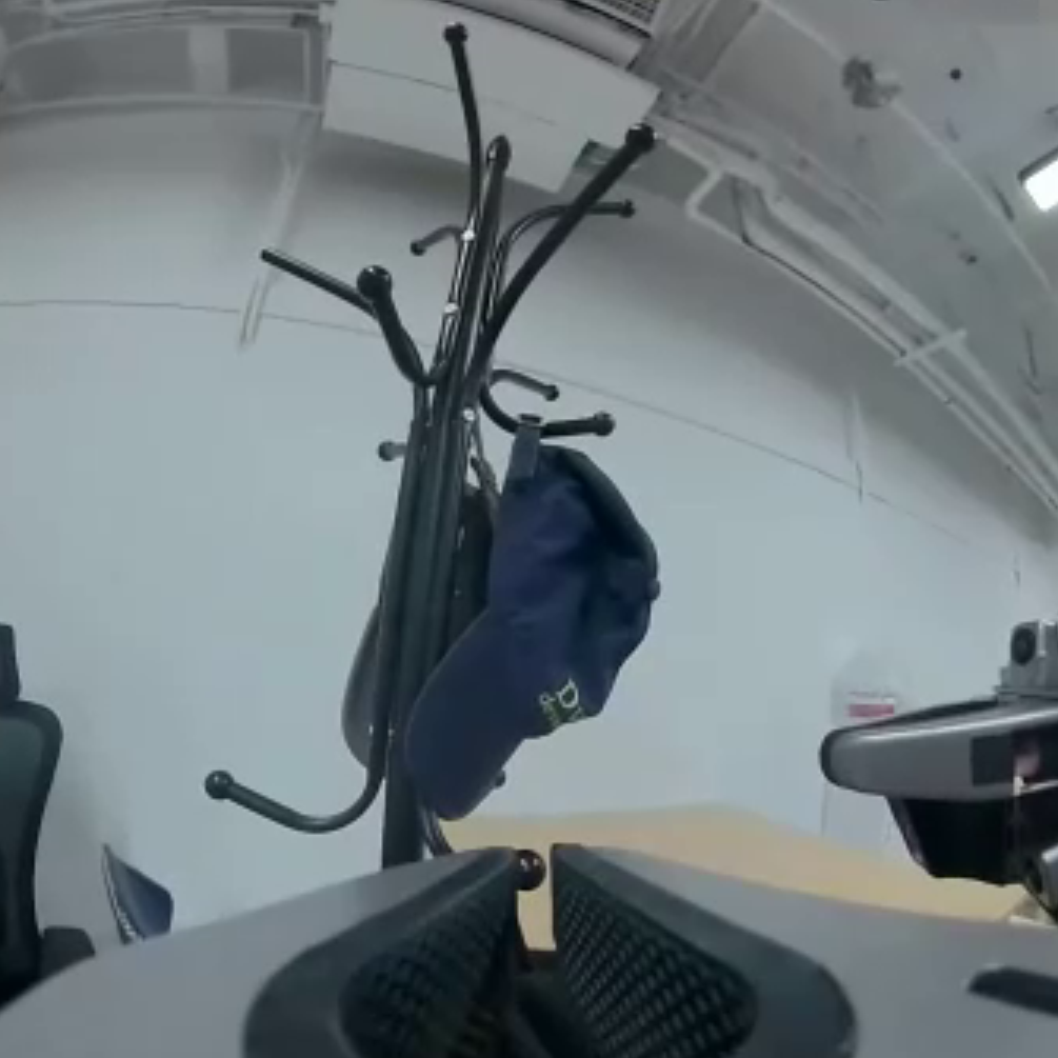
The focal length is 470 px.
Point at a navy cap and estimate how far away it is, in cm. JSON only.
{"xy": [532, 667], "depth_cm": 30.1}
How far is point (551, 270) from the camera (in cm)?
152.0
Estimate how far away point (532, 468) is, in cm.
33.9
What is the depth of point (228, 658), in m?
1.066
